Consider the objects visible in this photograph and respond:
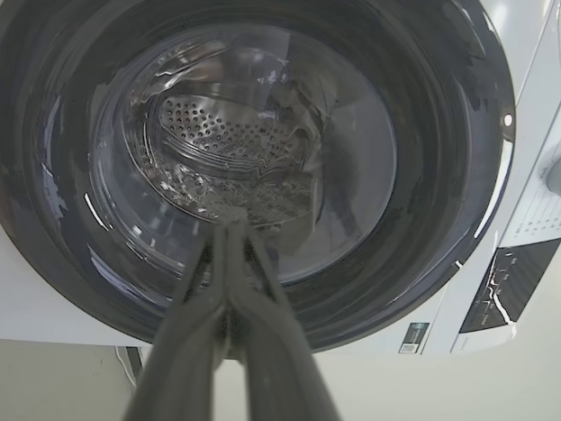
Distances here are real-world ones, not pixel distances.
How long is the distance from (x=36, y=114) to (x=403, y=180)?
0.351 meters

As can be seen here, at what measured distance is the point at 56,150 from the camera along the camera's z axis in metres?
0.392

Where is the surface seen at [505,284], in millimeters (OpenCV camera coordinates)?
(270, 88, 568)

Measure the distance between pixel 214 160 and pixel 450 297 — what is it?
33.5 centimetres

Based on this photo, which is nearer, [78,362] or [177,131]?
[177,131]

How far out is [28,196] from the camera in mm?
410

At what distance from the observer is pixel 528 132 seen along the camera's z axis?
16.78 inches

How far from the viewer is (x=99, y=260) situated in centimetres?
47.0

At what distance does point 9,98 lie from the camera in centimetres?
34.9

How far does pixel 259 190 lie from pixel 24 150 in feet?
0.803

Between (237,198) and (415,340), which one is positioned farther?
(415,340)

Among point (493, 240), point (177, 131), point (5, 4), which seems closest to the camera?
point (5, 4)

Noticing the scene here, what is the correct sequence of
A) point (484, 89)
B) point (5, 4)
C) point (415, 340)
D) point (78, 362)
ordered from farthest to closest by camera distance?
point (78, 362), point (415, 340), point (484, 89), point (5, 4)

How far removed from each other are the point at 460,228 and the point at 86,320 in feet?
1.566

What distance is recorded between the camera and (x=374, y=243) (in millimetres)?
487

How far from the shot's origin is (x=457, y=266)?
48.1cm

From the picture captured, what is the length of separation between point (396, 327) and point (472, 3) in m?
0.410

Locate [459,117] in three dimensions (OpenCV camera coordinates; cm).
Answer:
(15.4, -8.1, 39.0)

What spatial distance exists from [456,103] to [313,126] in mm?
132

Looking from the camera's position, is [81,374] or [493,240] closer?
[493,240]

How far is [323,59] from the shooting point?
15.15 inches

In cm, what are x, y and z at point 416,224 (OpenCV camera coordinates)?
(13.4, 1.3, 45.8)

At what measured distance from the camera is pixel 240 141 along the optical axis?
17.87 inches
